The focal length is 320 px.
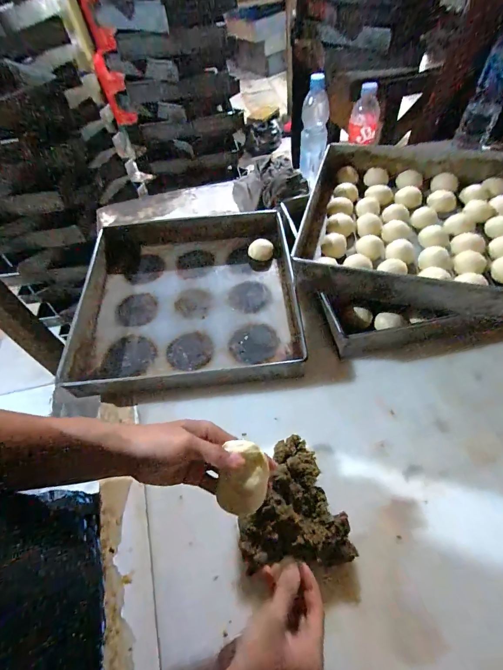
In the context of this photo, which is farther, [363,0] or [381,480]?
[363,0]

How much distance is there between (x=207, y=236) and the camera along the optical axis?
76.8 centimetres

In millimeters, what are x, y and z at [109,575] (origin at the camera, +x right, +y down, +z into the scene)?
(-184, 312, 419)

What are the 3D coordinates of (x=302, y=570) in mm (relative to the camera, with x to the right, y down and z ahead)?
(59, 274, 376)

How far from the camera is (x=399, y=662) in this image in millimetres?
357

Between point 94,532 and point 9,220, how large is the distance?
1091 mm

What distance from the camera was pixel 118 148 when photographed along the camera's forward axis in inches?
63.22

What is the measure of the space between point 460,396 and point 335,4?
1644 mm

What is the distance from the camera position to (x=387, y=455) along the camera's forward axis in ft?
1.564

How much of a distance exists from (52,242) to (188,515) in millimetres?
1132

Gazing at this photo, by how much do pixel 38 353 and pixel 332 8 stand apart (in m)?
1.898

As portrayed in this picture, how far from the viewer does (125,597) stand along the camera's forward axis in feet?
1.331

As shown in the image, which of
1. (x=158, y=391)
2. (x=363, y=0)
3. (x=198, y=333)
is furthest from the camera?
(x=363, y=0)

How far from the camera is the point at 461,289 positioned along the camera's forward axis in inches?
18.53

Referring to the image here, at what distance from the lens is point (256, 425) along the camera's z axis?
0.524 metres

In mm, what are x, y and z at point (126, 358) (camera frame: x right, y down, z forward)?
(-236, 45, 611)

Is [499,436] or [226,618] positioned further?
[499,436]

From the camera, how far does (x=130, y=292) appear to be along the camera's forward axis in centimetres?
70.8

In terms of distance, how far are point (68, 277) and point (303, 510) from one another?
4.301 feet

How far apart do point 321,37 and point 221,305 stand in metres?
1.610

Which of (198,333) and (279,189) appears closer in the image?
(198,333)

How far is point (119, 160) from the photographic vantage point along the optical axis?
1660mm

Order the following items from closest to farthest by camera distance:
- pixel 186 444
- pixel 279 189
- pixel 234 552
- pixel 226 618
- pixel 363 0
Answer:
pixel 186 444 → pixel 226 618 → pixel 234 552 → pixel 279 189 → pixel 363 0
